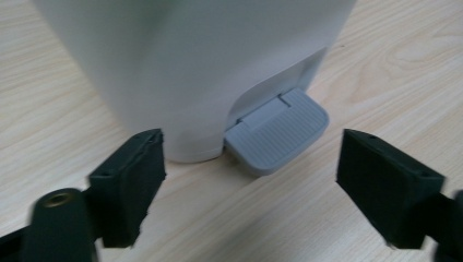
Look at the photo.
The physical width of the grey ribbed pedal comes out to 40 millimeters.
